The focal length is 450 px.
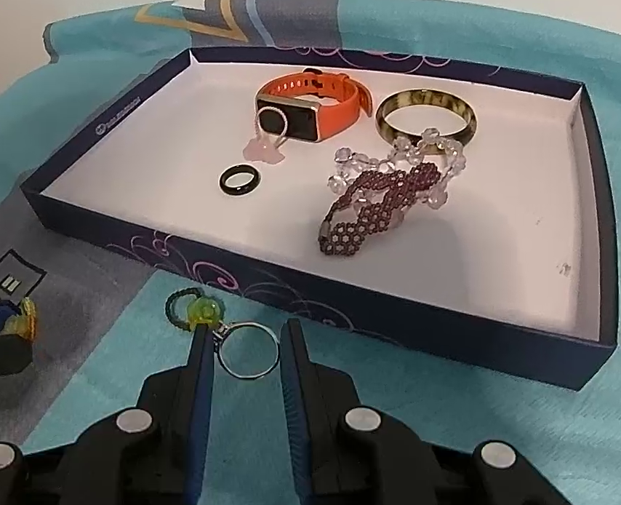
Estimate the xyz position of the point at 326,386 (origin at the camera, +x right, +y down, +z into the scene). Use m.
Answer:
(0.004, 0.029, 0.096)

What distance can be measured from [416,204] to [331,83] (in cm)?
11.9

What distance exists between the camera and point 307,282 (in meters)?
0.158

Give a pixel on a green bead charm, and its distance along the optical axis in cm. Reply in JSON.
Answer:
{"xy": [195, 311], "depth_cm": 17.9}

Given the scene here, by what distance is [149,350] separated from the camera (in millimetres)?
177

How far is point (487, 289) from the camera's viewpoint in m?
0.178

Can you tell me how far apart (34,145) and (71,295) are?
0.651ft

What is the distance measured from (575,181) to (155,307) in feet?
0.743

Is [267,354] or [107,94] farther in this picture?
[107,94]

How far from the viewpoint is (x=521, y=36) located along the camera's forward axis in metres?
0.280

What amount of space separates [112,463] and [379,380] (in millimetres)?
111

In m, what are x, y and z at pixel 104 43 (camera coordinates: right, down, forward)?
(-0.245, -0.256, 0.458)

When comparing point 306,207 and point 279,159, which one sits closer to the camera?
point 306,207

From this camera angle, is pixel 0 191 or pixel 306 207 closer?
pixel 306 207

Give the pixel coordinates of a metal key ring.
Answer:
[249,351]

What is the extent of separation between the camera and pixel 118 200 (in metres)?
0.244

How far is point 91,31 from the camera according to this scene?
45.4 centimetres

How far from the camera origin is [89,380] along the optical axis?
0.168m

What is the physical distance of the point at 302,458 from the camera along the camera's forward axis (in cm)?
7.7
